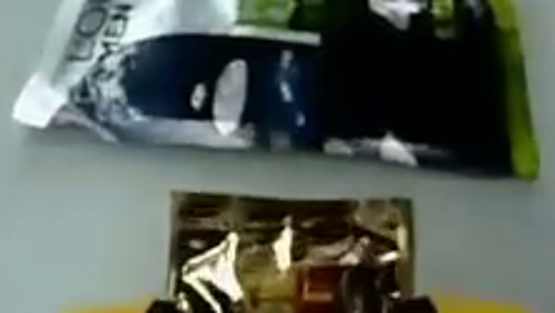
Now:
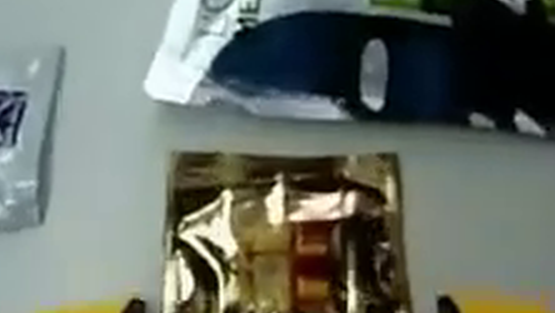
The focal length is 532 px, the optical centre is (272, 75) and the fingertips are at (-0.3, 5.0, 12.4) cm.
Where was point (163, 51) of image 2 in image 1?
[35, 76]
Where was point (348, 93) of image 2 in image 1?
[205, 117]
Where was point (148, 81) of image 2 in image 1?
[17, 105]
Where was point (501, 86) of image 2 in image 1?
[370, 107]
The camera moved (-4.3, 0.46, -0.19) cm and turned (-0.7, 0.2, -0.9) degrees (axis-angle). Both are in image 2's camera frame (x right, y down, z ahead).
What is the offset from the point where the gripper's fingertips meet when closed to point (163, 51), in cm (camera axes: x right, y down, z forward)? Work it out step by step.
Same point in image 1: (35, 76)
Lens distortion: too large to triangulate
Estimated depth ≈ 16.2 cm
Right of the camera = (x - centre x) · depth / focal length = (163 - 272) · 16.2 / 532 = -3.3 cm
Down from the camera = (y - centre y) · depth / focal length = (51 - 75) · 16.2 / 532 = -0.7 cm
Offset = (right, down, depth) - fingertips = (-3.3, -0.7, 16.2) - (-0.3, 5.0, 12.4) = (-3.0, -5.7, 3.8) cm
Would the fingertips close on that exact spot? no
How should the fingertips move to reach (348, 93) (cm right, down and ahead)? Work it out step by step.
Same point in image 1: (205, 117)
Lens distortion: small
Corrected for the turn = (205, 117) rotated by (0.7, -0.2, 0.9) degrees = (203, 109)
Shift in x = 203 - 348 = -145 px
Pixels from centre = 203 - 272 = -69 px
Depth = (focal length · move right - pixels from centre · move ahead) / shift = (532 · (-4.3) - (-69) · (-0.19)) / (-145) = (-2287.6 - 13.11) / (-145) = -2300.71 / (-145) = 15.9 cm
Right of the camera = (x - centre x) · depth / focal length = (348 - 272) · 15.9 / 532 = 2.3 cm
Down from the camera = (y - centre y) · depth / focal length = (93 - 75) · 15.9 / 532 = 0.5 cm
Offset = (right, down, depth) - fingertips = (2.3, 0.5, 15.9) - (-0.3, 5.0, 12.4) = (2.6, -4.5, 3.5) cm
Would the fingertips close on that exact spot? no
